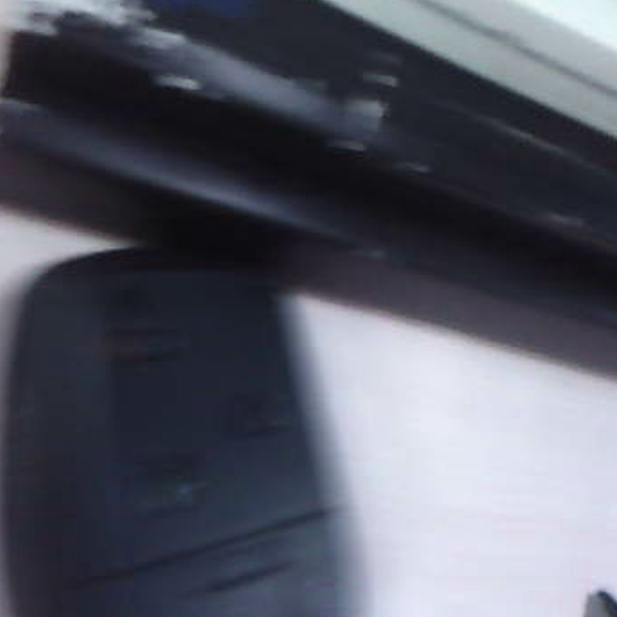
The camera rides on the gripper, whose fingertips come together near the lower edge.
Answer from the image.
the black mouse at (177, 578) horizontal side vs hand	left
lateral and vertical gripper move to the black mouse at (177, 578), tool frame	left 0.7 inches / down 0.8 inches
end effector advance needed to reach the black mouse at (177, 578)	0.8 inches
